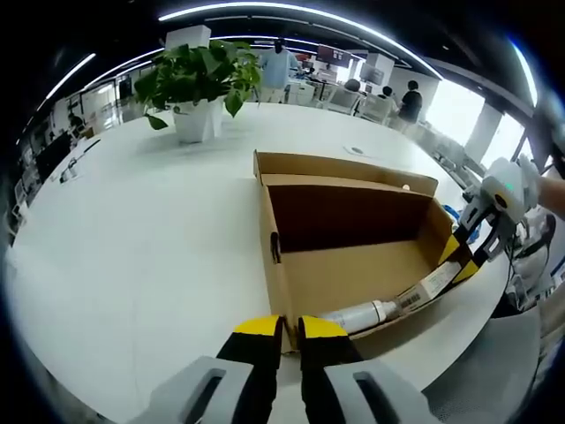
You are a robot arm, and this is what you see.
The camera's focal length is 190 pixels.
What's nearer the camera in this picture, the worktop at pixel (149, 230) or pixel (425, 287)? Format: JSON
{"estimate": "pixel (425, 287)"}
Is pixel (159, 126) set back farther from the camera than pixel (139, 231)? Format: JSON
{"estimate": true}
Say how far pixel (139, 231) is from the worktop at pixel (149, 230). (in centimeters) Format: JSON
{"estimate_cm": 2.2}
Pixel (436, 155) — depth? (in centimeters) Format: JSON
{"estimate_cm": 296.7}
